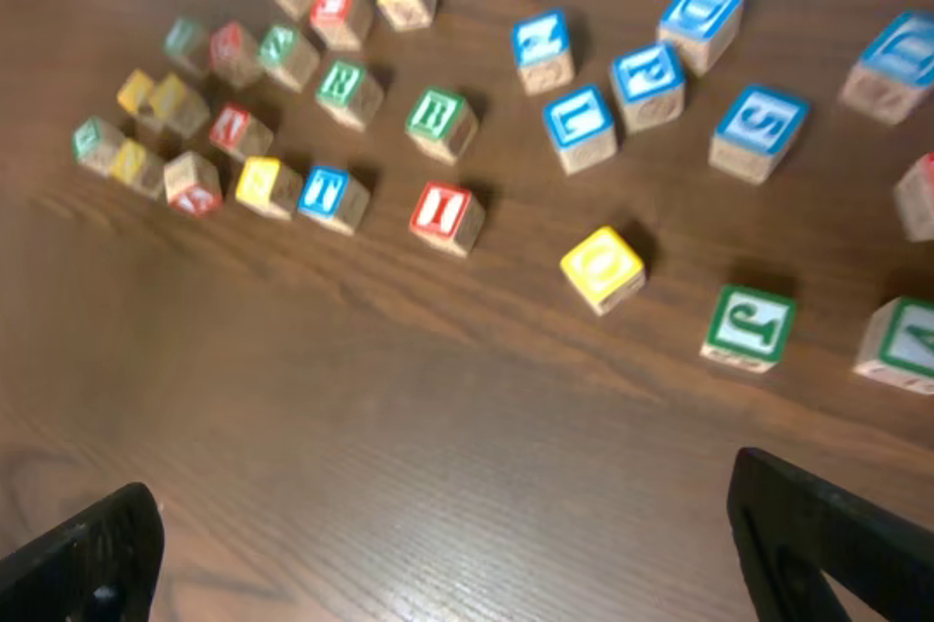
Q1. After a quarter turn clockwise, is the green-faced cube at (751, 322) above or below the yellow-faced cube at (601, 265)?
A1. Below

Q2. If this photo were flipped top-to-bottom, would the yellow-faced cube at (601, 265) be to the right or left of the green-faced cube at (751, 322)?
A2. Left

